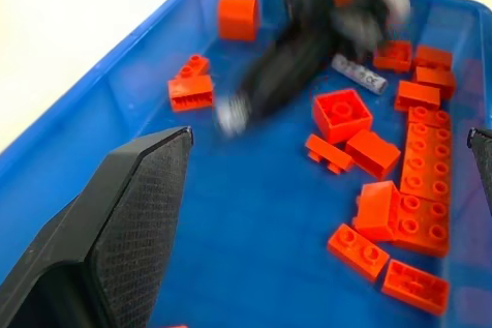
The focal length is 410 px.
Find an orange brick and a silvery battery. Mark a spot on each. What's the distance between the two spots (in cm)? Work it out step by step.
Orange brick: at (348, 245), depth: about 21.6 cm
Silvery battery: at (352, 70), depth: about 32.6 cm
Offset across the image: about 10.5 cm
Depth offset = 32.6 - 21.6 = 11.0 cm
Total distance = sqrt(offset across the image^2 + depth offset^2) = sqrt(10.5^2 + 11.0^2) = 15.2 cm
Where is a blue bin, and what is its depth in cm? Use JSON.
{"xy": [254, 282], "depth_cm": 21.4}
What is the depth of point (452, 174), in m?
0.25
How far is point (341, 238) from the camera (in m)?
0.22
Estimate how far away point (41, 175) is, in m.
0.20
